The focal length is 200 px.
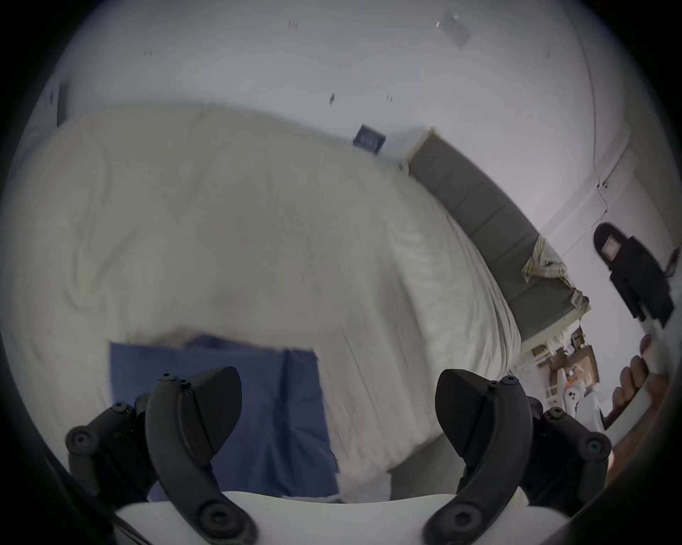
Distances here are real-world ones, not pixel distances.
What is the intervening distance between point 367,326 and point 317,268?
12.3cm

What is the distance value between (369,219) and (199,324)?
426 millimetres

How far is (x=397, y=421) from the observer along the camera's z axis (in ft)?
0.78

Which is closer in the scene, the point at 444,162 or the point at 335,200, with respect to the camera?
the point at 335,200

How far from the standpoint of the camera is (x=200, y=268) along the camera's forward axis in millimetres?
224

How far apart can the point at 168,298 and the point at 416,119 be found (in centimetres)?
135.6

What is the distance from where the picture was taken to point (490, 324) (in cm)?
50.6

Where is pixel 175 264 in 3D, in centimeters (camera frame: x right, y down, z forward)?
(-21.6, -1.2, 20.5)

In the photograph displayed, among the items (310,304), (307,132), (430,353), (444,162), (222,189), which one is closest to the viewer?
(310,304)

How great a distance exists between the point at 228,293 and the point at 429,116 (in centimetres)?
135.5

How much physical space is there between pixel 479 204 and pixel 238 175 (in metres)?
0.89

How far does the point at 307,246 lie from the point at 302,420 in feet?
0.86

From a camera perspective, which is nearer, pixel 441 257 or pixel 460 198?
pixel 441 257

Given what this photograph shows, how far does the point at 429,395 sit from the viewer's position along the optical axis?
289mm

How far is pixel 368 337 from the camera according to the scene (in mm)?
299

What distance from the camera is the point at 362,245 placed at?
0.42 metres

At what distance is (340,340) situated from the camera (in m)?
0.27

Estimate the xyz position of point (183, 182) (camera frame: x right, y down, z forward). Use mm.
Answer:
(-288, -166, 269)

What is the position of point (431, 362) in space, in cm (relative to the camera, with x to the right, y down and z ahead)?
(16.9, 16.7, 33.1)

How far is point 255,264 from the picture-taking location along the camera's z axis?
0.27 metres

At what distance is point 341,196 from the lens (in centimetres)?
48.7

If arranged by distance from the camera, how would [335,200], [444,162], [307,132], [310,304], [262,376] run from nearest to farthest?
[262,376] < [310,304] < [335,200] < [307,132] < [444,162]

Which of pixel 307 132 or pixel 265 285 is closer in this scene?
pixel 265 285
